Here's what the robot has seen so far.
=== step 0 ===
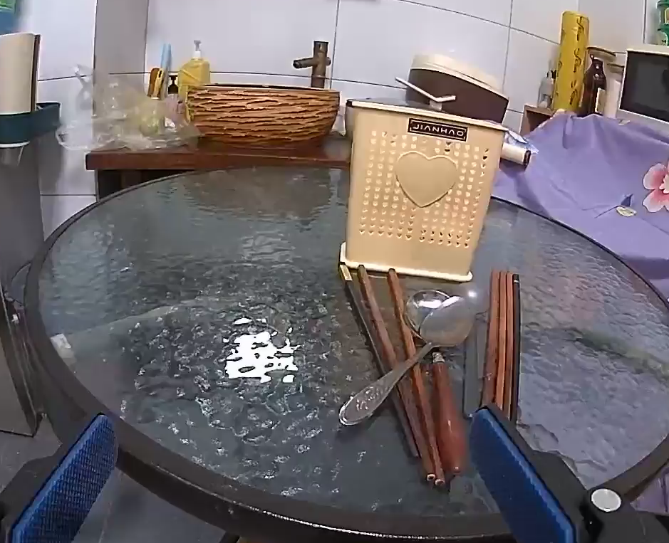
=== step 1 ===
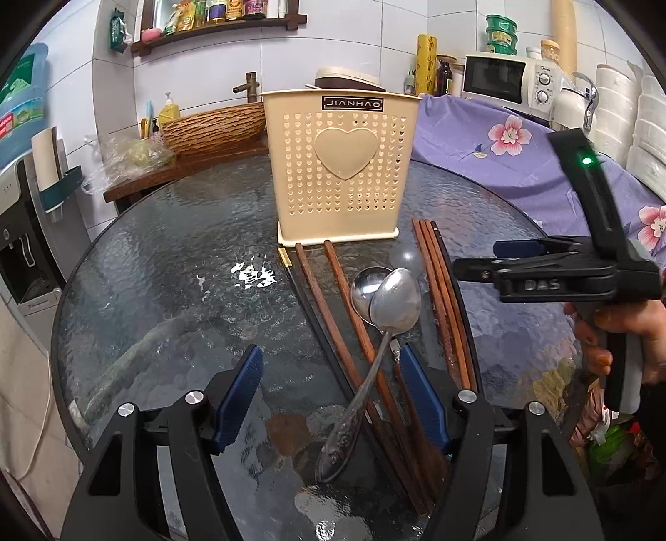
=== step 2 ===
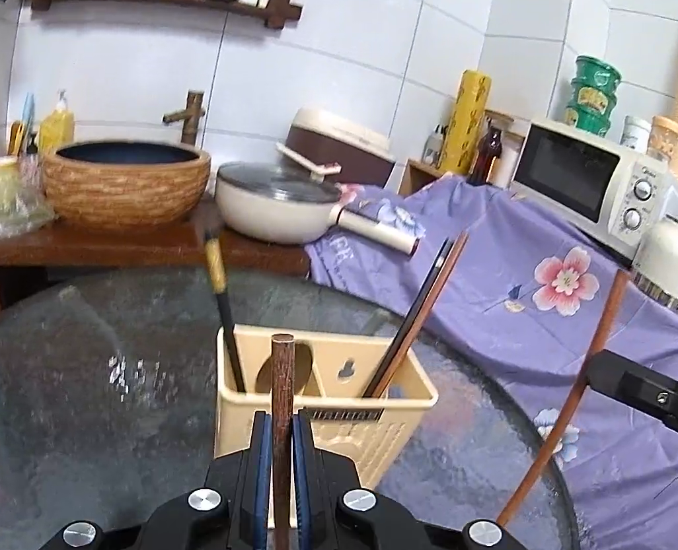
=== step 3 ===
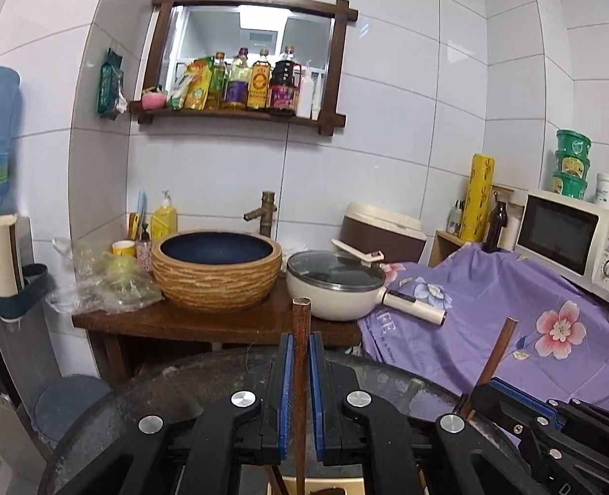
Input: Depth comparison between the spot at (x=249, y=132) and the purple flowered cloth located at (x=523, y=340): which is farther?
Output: spot at (x=249, y=132)
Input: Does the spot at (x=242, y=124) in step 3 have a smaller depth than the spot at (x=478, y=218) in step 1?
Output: No.
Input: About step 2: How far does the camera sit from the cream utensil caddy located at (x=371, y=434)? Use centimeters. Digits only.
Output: 25.4
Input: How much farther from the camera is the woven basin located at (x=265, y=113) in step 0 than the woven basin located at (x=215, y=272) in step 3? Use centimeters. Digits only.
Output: 22.0
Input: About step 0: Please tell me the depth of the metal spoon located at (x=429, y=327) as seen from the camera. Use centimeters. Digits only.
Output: 31.5
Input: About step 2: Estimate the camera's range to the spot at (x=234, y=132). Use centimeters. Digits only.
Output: 110.8
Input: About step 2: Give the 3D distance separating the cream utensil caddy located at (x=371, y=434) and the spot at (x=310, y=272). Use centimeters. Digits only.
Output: 61.8
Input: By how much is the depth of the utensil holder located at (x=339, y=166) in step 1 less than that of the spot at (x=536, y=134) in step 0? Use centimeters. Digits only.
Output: 98.1
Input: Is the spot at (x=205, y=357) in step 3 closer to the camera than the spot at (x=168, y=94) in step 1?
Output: Yes.
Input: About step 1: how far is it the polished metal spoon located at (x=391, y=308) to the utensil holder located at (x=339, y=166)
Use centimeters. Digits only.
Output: 13.2
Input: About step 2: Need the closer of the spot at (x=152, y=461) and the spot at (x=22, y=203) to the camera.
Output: spot at (x=152, y=461)
